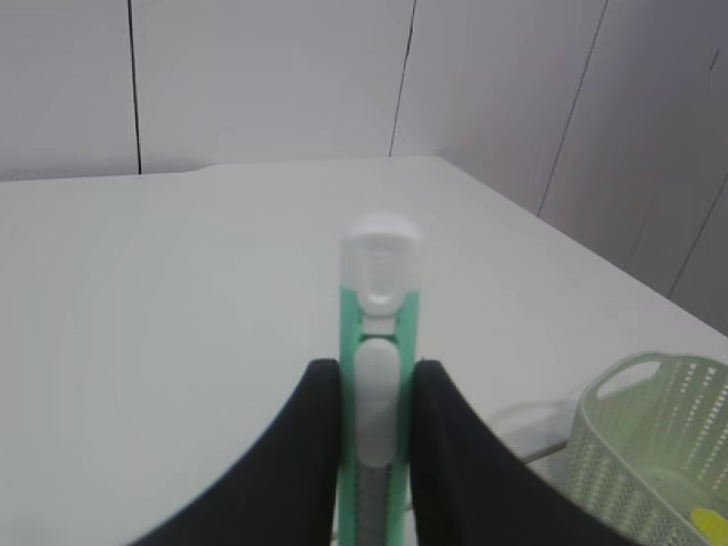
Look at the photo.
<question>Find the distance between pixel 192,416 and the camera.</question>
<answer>Around 15.9 inches</answer>
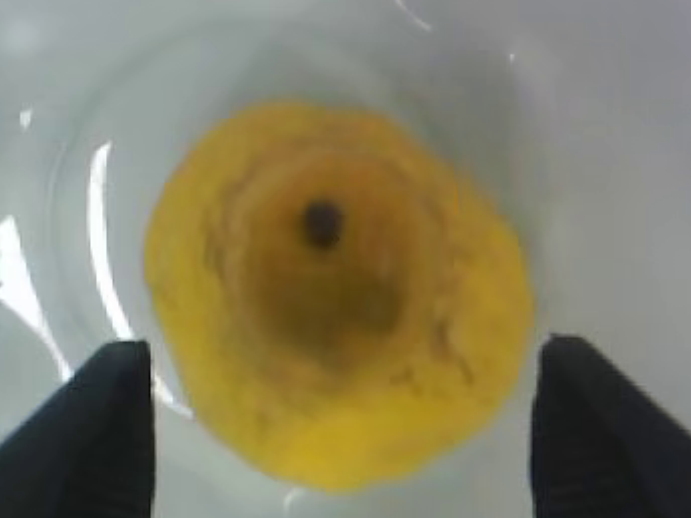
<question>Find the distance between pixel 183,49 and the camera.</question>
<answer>Around 8.1 inches</answer>
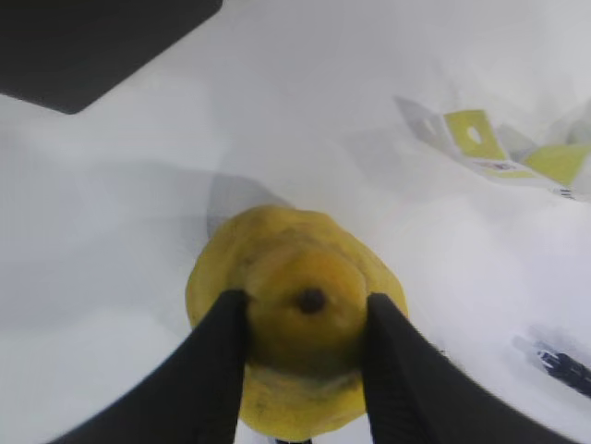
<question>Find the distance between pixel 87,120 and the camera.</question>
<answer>Around 6.8 inches</answer>
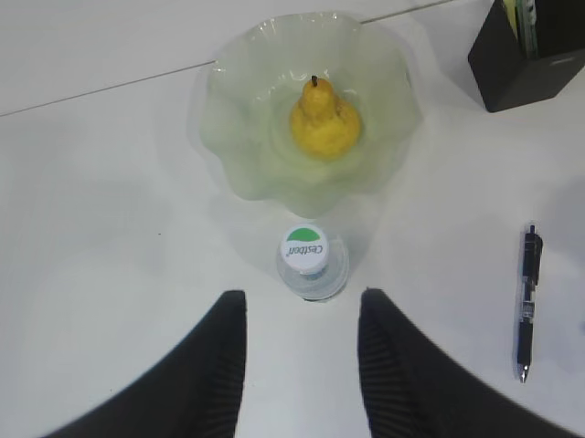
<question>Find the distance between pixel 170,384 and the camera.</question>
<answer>Around 3.0 inches</answer>
